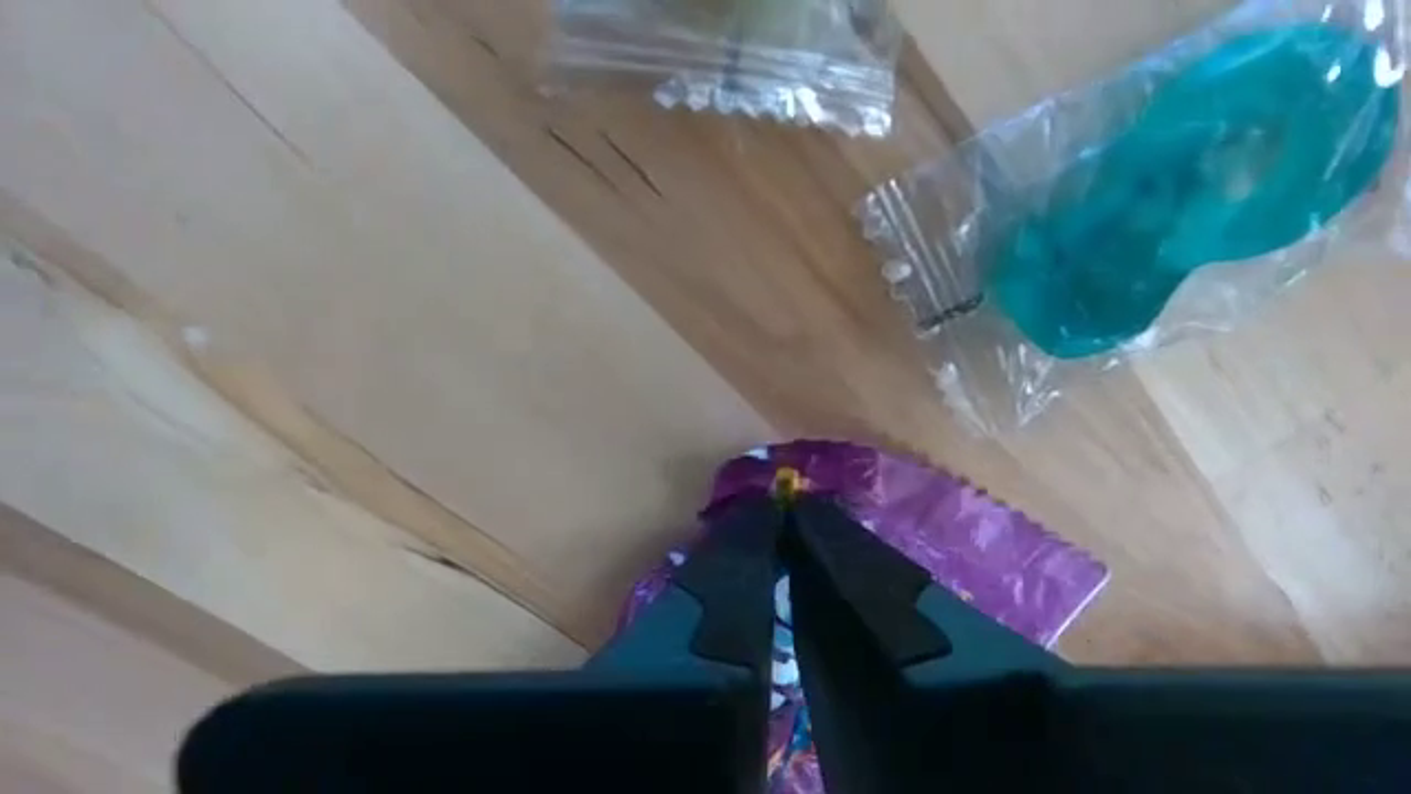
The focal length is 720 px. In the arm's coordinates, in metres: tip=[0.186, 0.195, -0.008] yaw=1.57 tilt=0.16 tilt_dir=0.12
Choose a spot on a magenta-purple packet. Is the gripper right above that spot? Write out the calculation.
Magenta-purple packet: at (971, 556)
Going straight down, the gripper lands at: (787, 512)
Error right in the image ≈ 0.027 m
Error up in the image ≈ -0.005 m
Image right, in the arm's axes = (cos(yaw), sin(yaw)) = (cos(1.57), sin(1.57)) = (0.001, 1.000)
Image up, in the arm's axes = (-sin(yaw), cos(yaw)) = (-1.000, 0.001)
Move = error right × image right + error up × image up = 0.027 × (0.001, 1.000) + (-0.005) × (-1.000, 0.001) = (0.005, 0.027) m
Goal = tip + move = (0.186, 0.195) + (0.005, 0.027) = (0.191, 0.222) m
Distance to move = √(0.005² + 0.027²) = 0.027 m
Lined up (within 0.02 m)? 0.027 ≥ 0.02, so no
